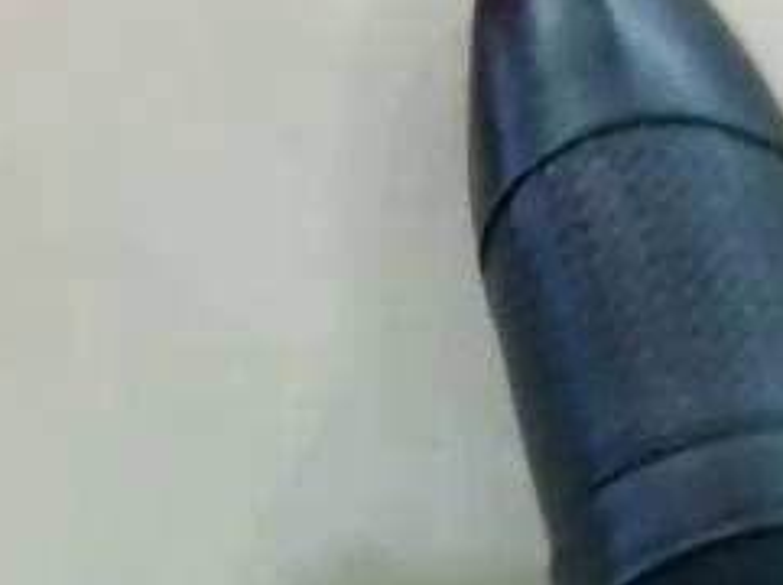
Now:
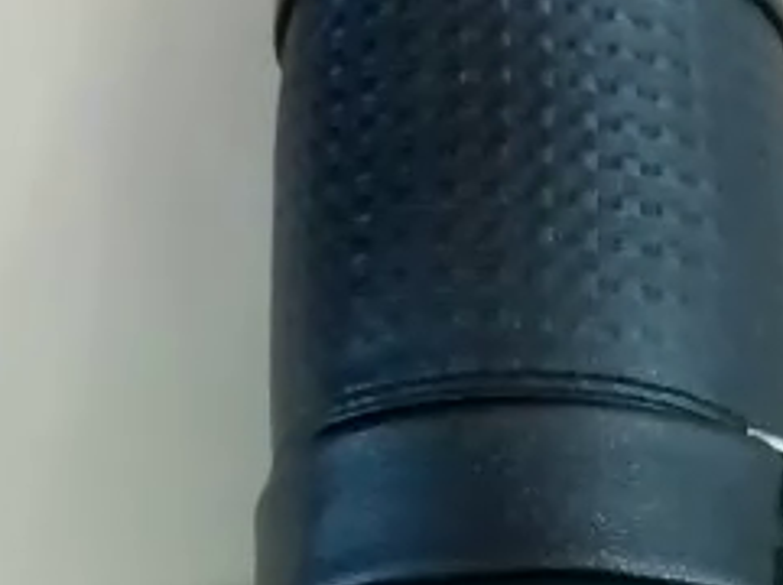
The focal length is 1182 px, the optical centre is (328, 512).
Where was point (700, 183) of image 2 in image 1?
moved
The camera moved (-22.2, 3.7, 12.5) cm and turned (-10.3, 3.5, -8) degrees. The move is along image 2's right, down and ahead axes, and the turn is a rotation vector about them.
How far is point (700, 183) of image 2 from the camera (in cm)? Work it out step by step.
Same point in image 1: it moved, so can't triangulate
Depth ≈ 15.0 cm
